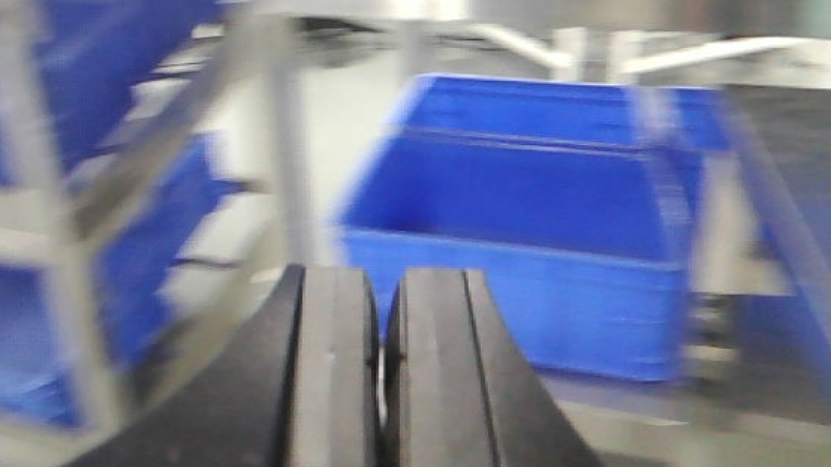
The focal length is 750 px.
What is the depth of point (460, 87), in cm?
122.3
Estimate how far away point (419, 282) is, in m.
0.108
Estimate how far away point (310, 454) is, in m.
0.077
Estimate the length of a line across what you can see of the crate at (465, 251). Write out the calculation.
True size ≈ 37.3 cm
Endpoints: (341, 241), (684, 270)
Size in pixels = √((684 - 341)² + (270 - 241)²) = 344 px
